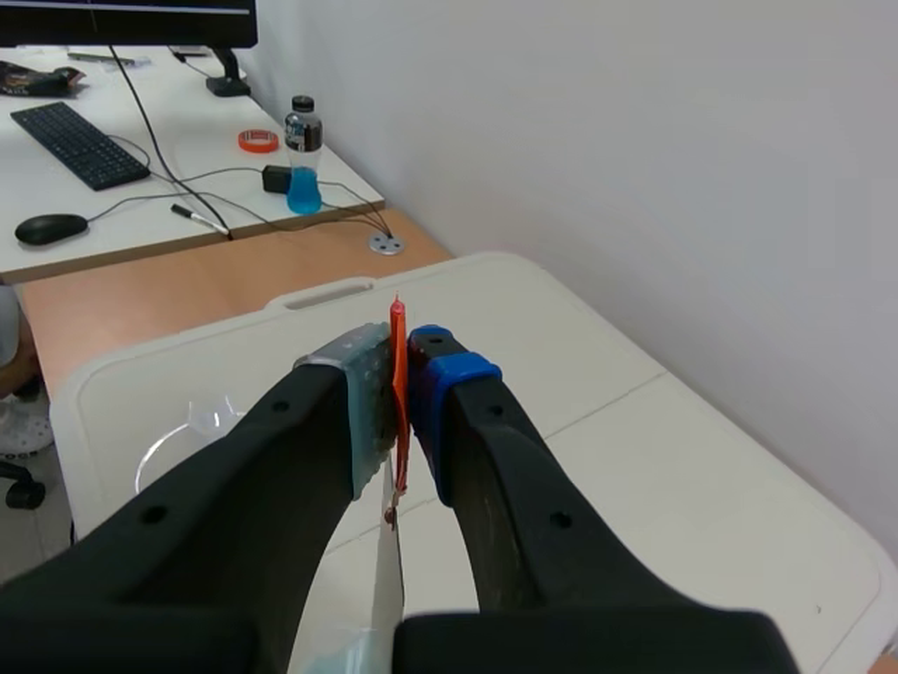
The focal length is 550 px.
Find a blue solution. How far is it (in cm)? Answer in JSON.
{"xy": [303, 197], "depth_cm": 109.5}
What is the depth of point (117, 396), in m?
0.457
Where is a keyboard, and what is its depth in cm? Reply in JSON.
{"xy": [89, 153], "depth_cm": 111.1}
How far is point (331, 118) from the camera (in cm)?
130.4
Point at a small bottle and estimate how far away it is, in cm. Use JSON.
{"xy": [303, 129], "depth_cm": 99.2}
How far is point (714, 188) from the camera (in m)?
0.628
